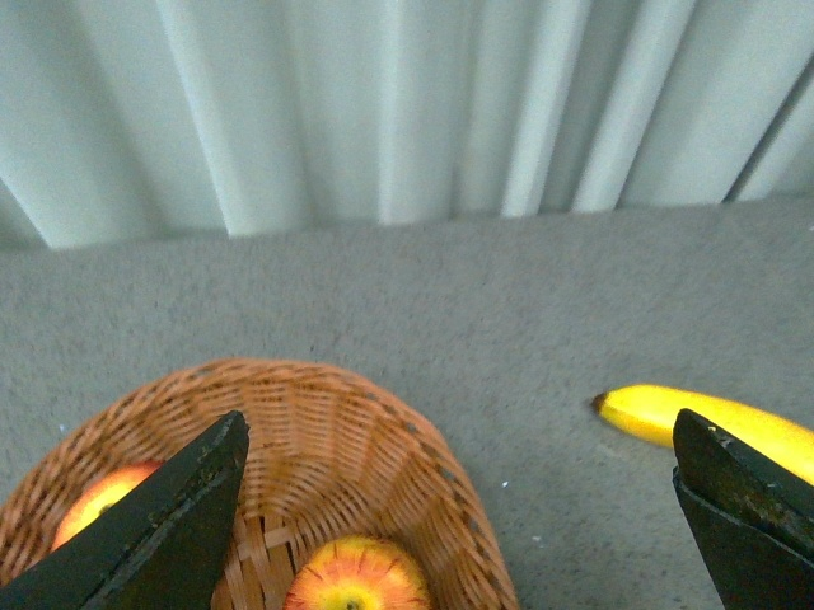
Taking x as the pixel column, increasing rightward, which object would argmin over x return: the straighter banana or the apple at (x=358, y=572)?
The apple.
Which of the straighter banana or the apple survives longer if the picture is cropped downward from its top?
The apple.
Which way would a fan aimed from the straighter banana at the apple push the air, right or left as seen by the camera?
Left.
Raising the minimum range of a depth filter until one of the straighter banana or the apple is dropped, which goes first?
The apple.
